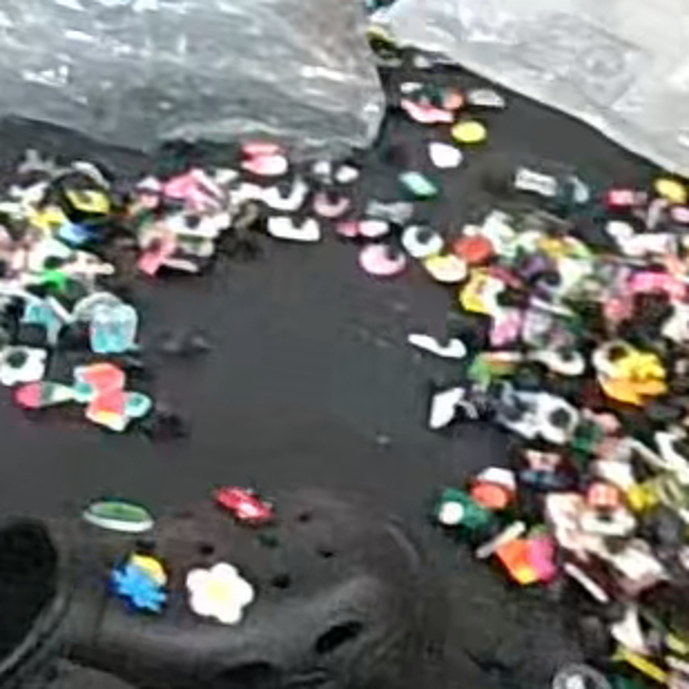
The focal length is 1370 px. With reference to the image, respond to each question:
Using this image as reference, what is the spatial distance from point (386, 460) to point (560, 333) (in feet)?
0.44

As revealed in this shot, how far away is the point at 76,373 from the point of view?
74.9 centimetres

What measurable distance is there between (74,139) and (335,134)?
0.580 feet

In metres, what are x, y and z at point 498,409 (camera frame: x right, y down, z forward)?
(0.082, 0.034, 0.729)

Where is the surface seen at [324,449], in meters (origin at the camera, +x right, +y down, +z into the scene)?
(-0.010, 0.054, 0.708)

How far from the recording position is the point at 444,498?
680 mm

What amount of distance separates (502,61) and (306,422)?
1.172 ft

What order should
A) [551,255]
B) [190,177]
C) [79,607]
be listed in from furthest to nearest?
1. [190,177]
2. [551,255]
3. [79,607]

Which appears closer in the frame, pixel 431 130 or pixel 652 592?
pixel 652 592

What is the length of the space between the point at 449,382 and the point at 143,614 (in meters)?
0.28

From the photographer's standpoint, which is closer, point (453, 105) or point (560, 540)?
point (560, 540)

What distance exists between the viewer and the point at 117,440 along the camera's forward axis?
0.71 meters

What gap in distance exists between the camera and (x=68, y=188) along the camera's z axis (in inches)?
34.74

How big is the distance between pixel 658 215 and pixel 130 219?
1.103 ft

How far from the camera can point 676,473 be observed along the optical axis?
659 mm

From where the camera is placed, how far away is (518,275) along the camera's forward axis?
811 mm

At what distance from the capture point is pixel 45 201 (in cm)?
87.1

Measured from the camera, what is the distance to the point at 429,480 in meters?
0.69

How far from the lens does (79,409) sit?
28.99 inches

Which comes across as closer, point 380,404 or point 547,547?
point 547,547

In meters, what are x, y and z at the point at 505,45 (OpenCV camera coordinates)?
(0.114, -0.212, 0.959)

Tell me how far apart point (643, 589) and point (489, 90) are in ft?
1.58

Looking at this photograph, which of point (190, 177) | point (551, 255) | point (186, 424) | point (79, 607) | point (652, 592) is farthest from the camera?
point (190, 177)
